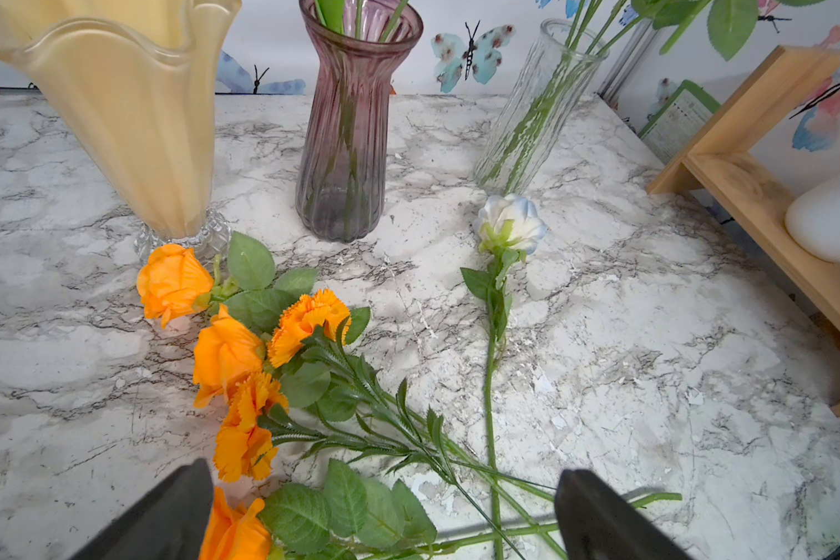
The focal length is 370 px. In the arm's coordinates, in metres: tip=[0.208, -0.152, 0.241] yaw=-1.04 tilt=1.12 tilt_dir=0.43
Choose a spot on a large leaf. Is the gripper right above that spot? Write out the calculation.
Large leaf: at (294, 515)
Where the gripper would land: (320, 541)
Error right in the picture: about -0.020 m
Error up in the picture: about 0.014 m
Picture right, in the arm's axes = (cos(yaw), sin(yaw)) = (cos(-1.04), sin(-1.04)) = (0.506, -0.862)
Picture up, in the arm's axes = (-sin(yaw), cos(yaw)) = (0.862, 0.506)
Move = error right * picture right + error up * picture up = -0.020 * (0.506, -0.862) + 0.014 * (0.862, 0.506) = (0.002, 0.024) m
Goal = tip + move = (0.208, -0.152) + (0.002, 0.024) = (0.210, -0.128) m
Distance to move = sqrt(0.002^2 + 0.024^2) = 0.024 m
Lined up (within 0.02 m)? 0.024 >= 0.02, so no
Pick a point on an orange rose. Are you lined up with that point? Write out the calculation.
Orange rose: at (175, 279)
Where the gripper would land: (320, 541)
Error right in the picture: about -0.143 m
Error up in the picture: about 0.172 m
Picture right, in the arm's axes = (cos(yaw), sin(yaw)) = (cos(-1.04), sin(-1.04)) = (0.506, -0.862)
Picture up, in the arm's axes = (-sin(yaw), cos(yaw)) = (0.862, 0.506)
Move = error right * picture right + error up * picture up = -0.143 * (0.506, -0.862) + 0.172 * (0.862, 0.506) = (0.076, 0.210) m
Goal = tip + move = (0.208, -0.152) + (0.076, 0.210) = (0.284, 0.058) m
Distance to move = sqrt(0.076^2 + 0.210^2) = 0.223 m
Lined up (within 0.02 m)? 0.223 >= 0.02, so no
